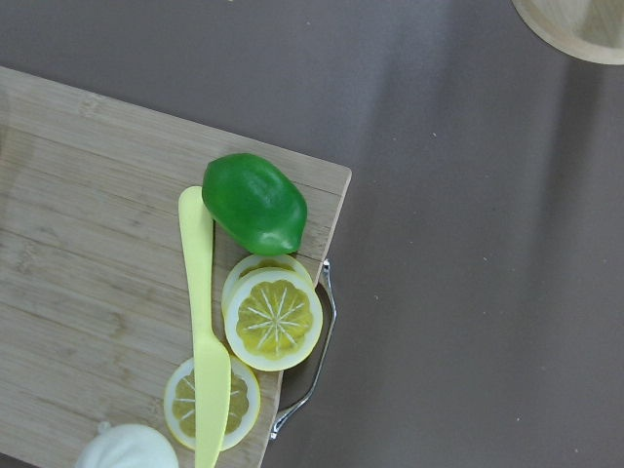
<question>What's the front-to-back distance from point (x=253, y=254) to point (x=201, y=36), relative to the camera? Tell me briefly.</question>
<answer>Around 2.0 in, I think.</answer>
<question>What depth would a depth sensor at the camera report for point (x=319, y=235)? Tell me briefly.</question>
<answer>11.4 in or so.</answer>
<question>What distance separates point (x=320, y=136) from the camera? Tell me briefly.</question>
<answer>It's about 12.5 in away.</answer>
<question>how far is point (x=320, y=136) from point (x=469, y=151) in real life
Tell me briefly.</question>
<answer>~4.1 in</answer>
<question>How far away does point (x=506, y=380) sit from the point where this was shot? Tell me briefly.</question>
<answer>Maybe 11.3 in.</answer>
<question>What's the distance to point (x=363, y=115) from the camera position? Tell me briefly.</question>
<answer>The camera is 12.5 in from point (x=363, y=115).</answer>
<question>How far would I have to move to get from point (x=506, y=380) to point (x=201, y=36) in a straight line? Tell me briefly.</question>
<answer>The distance is about 12.6 in.</answer>
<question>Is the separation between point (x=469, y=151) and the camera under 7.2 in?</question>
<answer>no</answer>
